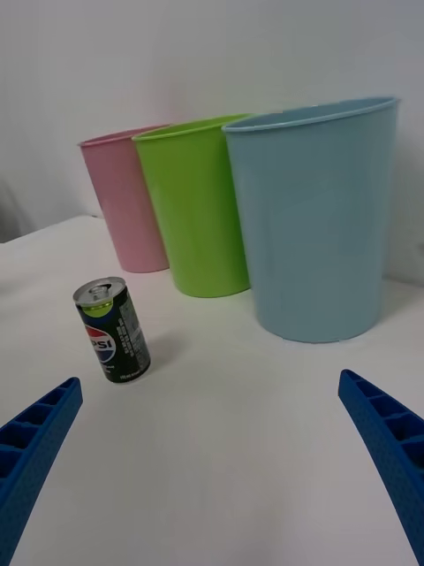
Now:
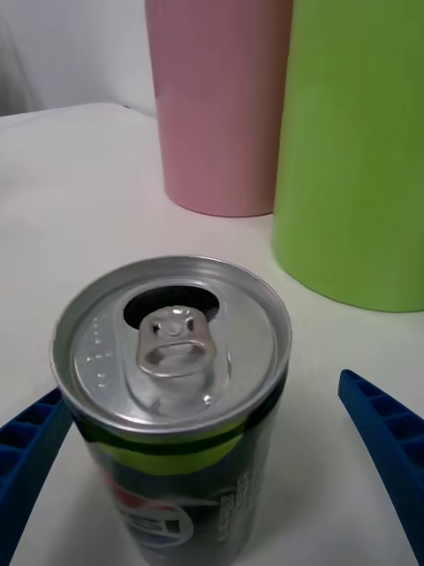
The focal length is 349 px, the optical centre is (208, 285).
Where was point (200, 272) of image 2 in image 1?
[105, 279]
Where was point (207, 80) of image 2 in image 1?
[123, 208]
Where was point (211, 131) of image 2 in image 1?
[132, 230]
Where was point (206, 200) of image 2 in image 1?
[139, 264]
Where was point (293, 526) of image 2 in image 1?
[162, 366]
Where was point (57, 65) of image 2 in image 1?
[42, 196]
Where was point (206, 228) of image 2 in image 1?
[141, 279]
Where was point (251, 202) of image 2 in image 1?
[163, 260]
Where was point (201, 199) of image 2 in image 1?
[137, 264]
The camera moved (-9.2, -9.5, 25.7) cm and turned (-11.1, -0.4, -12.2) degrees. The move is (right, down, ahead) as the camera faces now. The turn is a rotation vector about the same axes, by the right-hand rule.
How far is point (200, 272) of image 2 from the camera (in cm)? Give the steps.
Same point in image 1: (105, 279)
Lens distortion: small
Corrected for the turn = (105, 279) rotated by (11.1, 0.4, 12.2) degrees = (116, 189)
Shift in x = 116 - 200 = -84 px
Pixels from centre = 116 - 208 = -92 px
Depth = (focal length * move right - pixels from centre * move ahead) / shift = (349 * (-9.2) - (-92) * 25.7) / (-84) = (-3210.8 - (-2364.4)) / (-84) = -846.4 / (-84) = 10.1 cm
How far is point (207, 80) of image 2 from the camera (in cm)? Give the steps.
Same point in image 1: (123, 208)
Lens distortion: small
Corrected for the turn = (123, 208) rotated by (11.1, 0.4, 12.2) degrees = (147, 116)
Shift in x = 147 - 207 = -60 px
Pixels from centre = 147 - 208 = -61 px
Depth = (focal length * move right - pixels from centre * move ahead) / shift = (349 * (-9.2) - (-61) * 25.7) / (-60) = (-3210.8 - (-1567.7)) / (-60) = -1643.1 / (-60) = 27.4 cm
